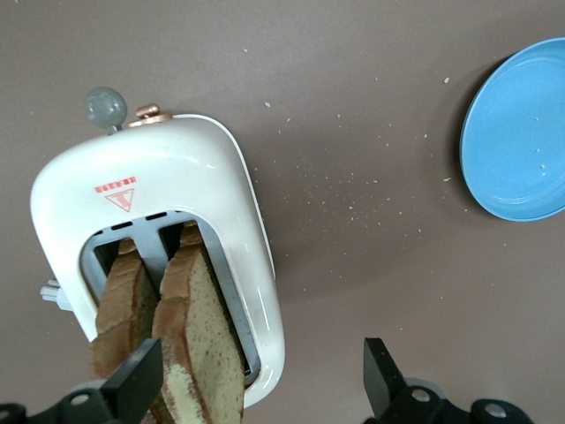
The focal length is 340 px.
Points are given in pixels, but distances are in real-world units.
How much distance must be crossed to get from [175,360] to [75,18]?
0.320m

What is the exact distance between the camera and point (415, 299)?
45.1 centimetres

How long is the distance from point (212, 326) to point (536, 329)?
51.1 centimetres

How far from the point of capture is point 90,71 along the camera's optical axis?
0.322m

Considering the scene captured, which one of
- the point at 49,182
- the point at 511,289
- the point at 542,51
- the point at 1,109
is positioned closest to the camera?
the point at 49,182

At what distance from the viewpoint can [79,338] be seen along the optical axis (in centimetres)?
40.4

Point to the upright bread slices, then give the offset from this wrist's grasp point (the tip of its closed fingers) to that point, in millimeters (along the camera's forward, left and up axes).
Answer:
[201, 344], offset (20, 35, -8)

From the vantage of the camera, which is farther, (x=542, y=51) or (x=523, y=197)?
(x=523, y=197)

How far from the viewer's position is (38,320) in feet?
1.278

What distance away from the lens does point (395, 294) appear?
0.444m

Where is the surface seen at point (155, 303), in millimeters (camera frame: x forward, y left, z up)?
(222, 85, -57)

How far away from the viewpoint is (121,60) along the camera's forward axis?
1.059 ft

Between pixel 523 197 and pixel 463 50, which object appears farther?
pixel 523 197

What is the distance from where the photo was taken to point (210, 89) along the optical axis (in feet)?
1.118

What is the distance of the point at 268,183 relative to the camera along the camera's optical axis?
0.377m

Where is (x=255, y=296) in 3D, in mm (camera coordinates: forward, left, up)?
(233, 20, -55)

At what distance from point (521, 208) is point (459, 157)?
0.105 m

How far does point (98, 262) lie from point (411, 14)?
36.4cm
